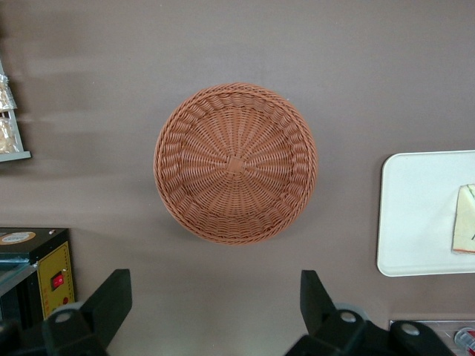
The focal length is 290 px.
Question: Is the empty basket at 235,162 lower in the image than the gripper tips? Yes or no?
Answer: No.

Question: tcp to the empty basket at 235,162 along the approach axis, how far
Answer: It's 15.8 inches.

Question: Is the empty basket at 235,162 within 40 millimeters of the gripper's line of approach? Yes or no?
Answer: Yes.

